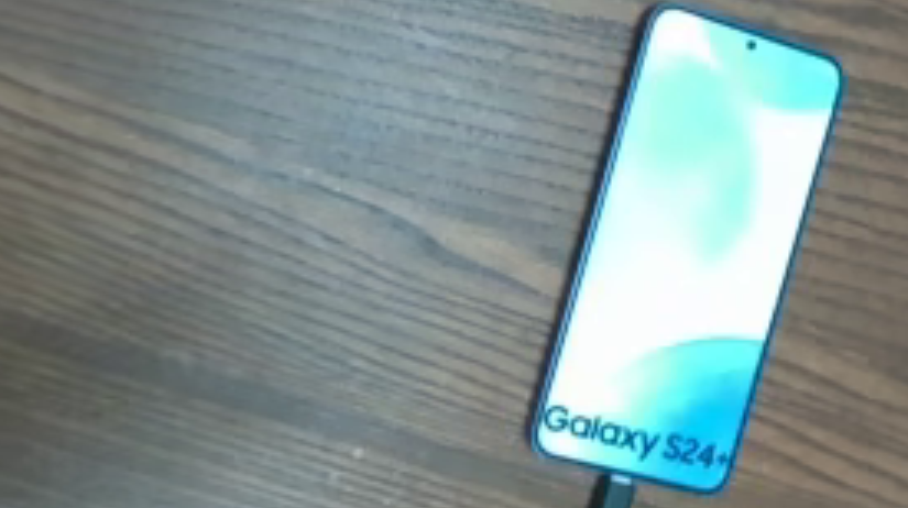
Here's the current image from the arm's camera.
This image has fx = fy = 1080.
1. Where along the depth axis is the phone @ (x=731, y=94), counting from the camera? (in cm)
36.1 centimeters
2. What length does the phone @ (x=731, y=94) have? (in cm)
15.5 centimeters
